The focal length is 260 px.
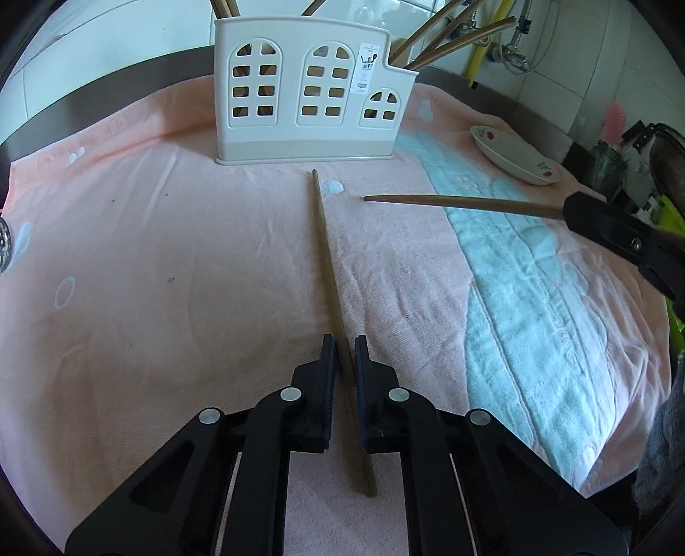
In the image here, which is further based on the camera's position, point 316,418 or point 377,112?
point 377,112

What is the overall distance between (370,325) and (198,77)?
343 millimetres

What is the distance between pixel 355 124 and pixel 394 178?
0.07 meters

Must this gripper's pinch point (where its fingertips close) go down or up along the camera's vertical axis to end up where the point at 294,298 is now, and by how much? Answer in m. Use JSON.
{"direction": "up", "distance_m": 0.023}

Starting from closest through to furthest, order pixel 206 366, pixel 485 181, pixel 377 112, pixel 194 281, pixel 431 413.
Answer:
pixel 431 413
pixel 206 366
pixel 194 281
pixel 377 112
pixel 485 181

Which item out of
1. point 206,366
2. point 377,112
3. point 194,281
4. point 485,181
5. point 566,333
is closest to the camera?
point 206,366

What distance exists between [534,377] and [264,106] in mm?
292

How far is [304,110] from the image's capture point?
19.7 cm

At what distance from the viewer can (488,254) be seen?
0.647ft

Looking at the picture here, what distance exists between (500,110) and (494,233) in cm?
43.7

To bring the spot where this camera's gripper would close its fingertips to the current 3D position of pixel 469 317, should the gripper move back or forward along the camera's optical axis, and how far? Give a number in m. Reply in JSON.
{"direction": "forward", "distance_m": 0.023}

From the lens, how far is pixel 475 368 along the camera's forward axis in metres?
0.13

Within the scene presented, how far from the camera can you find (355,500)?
82mm

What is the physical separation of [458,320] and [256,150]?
21.8 cm

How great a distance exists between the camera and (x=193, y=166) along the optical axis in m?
0.21

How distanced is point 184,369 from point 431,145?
388 mm

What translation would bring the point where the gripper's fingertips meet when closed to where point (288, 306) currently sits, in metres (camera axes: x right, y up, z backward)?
(-0.030, 0.019, -0.007)

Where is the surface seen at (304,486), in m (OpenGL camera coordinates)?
(-0.017, -0.088, -0.083)

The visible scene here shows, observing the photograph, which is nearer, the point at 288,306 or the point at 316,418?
the point at 316,418

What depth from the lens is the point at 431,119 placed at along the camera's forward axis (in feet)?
1.27

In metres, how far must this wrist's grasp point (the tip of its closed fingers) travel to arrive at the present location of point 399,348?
0.03

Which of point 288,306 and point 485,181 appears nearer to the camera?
point 288,306

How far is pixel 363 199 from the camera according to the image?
0.21 metres

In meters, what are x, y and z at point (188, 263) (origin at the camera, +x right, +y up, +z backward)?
(-0.096, 0.008, -0.141)

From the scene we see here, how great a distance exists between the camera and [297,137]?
21.6 cm

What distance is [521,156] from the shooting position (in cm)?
38.5

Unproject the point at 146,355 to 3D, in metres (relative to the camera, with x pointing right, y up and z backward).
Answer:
(-0.101, -0.040, -0.102)
